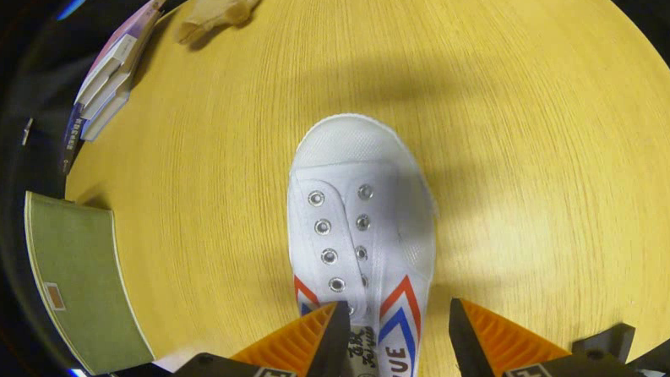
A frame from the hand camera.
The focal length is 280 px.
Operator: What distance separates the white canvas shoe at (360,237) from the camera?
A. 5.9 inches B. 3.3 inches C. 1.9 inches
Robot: A.
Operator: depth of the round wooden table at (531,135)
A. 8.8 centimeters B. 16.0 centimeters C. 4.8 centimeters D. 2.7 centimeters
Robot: B.
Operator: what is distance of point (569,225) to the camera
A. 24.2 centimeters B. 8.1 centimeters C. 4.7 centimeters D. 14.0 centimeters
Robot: D.
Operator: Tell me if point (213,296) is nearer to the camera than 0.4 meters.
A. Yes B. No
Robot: A.
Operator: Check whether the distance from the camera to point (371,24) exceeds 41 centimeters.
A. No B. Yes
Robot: A.
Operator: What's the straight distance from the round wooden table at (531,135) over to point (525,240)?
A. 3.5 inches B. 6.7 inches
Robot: A.
